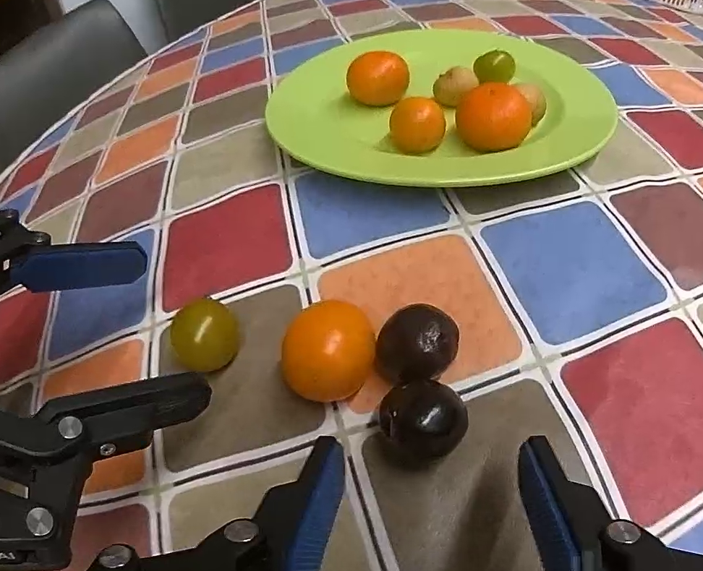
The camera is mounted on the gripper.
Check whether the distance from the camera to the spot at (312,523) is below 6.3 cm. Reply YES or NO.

NO

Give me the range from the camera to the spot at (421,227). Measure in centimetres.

Around 20.3 cm.

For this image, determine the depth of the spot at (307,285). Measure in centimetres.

Maybe 19.1 cm.

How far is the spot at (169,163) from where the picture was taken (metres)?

Around 0.285 m.

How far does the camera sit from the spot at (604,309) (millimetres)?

It's 160 mm away.

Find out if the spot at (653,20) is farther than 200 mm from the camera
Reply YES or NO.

YES

